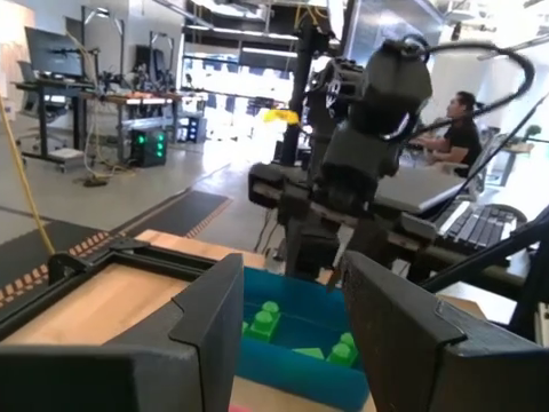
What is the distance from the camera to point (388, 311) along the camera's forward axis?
74 mm

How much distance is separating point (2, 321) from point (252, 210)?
3177 millimetres

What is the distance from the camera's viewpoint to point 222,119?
543.0 centimetres

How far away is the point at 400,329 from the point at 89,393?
2.15 inches

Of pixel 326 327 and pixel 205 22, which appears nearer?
pixel 326 327

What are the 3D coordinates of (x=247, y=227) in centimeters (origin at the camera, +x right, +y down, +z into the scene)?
(-23.6, 18.4, 320.8)

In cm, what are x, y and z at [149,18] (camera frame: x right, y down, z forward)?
(-177.1, -264.1, 513.6)

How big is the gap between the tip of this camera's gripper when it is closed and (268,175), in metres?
0.266

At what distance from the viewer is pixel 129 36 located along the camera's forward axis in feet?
16.721

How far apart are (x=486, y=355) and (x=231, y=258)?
2.57 inches

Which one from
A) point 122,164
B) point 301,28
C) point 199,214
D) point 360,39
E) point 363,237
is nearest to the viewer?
point 363,237

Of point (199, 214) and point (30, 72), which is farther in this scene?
point (30, 72)

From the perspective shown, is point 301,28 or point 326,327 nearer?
point 326,327

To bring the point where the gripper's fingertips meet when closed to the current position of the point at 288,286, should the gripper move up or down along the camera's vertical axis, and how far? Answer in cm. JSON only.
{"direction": "down", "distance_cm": 11.3}

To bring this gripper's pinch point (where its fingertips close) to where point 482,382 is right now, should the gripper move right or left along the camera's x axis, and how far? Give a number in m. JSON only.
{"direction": "right", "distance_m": 0.022}

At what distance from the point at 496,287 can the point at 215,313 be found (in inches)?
34.21

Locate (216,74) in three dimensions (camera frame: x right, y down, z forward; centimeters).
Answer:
(-82.8, -186.8, 525.7)

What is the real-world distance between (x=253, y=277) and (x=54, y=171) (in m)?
4.049

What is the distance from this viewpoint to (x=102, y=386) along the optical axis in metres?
0.035

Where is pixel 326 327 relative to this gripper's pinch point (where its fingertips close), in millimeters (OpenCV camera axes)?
(79, 177, 493)

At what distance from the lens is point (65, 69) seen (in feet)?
12.513

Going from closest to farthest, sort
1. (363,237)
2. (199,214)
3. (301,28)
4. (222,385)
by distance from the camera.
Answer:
(222,385)
(363,237)
(301,28)
(199,214)

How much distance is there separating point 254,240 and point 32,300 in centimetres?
245.3

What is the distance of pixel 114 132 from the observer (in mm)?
4708

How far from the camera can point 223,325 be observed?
77 mm

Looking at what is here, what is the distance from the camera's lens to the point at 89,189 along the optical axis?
352.1 centimetres

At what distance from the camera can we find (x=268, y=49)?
5214 mm
